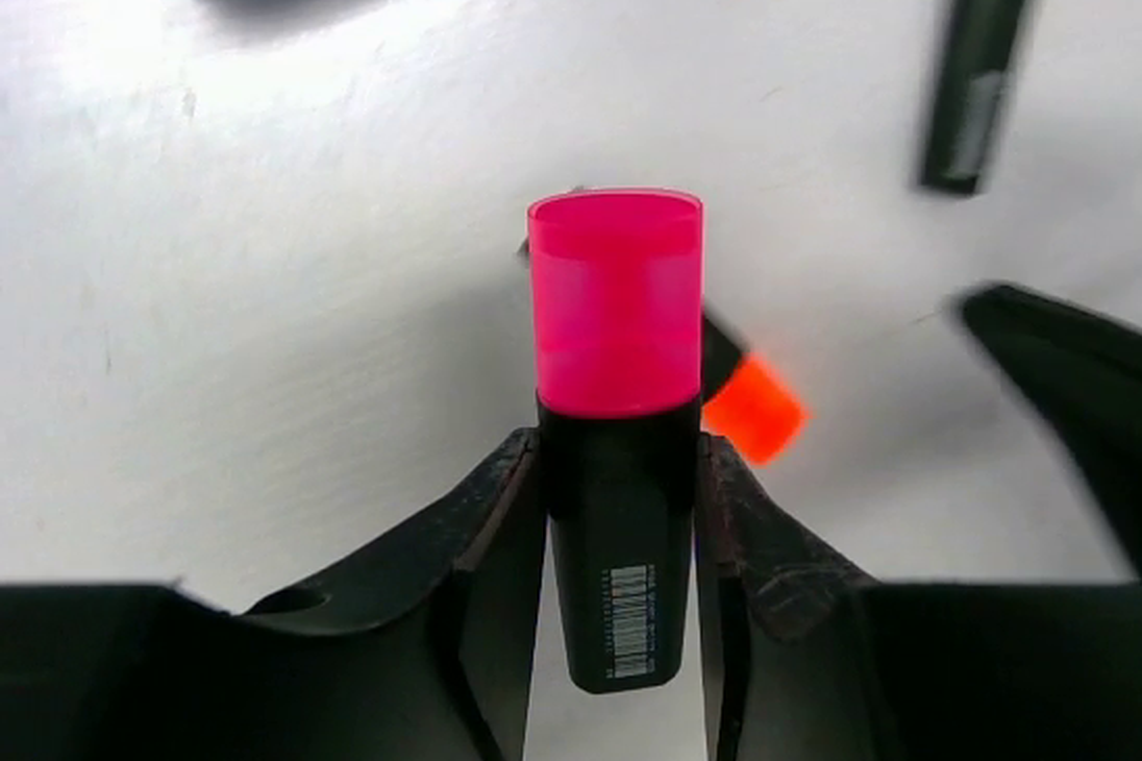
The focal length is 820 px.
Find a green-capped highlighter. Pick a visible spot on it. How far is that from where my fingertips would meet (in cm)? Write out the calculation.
Where the fingertips would meet: at (621, 452), depth ≈ 14.9 cm
Green-capped highlighter: at (984, 30), depth ≈ 25.6 cm
Ahead = object depth - fingertip depth = 25.6 - 14.9 = 10.7 cm
Right of the fingertips ≈ 11.0 cm
Down from the fingertips ≈ -12.1 cm
Straight-line distance = √(ahead² + right² + down²) = √(10.7² + 11.0² + (-12.1)²) = 19.5 cm
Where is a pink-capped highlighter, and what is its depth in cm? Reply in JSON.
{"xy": [615, 299], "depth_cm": 12.1}
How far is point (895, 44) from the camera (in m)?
0.263
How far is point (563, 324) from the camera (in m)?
0.124
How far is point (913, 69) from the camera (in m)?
0.267
